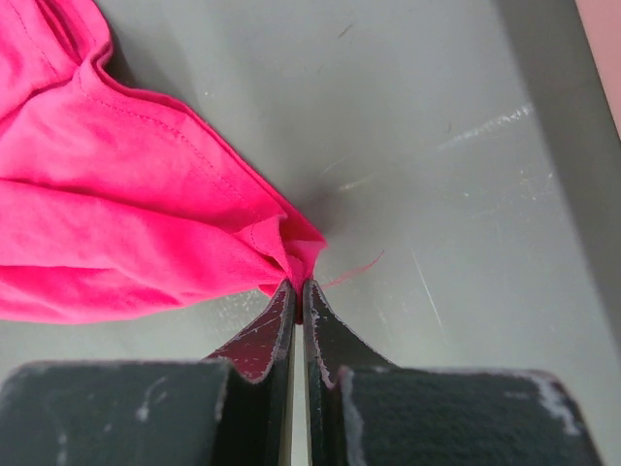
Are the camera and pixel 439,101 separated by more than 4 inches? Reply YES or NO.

YES

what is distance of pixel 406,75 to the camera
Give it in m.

Close to 0.172 meters.

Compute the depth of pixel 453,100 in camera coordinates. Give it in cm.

The camera is 16.9 centimeters from pixel 453,100.

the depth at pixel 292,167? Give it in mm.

The camera is 197 millimeters from pixel 292,167.

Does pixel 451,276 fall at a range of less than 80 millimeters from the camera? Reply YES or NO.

NO

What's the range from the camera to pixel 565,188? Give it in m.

It's roughly 0.165 meters from the lens.

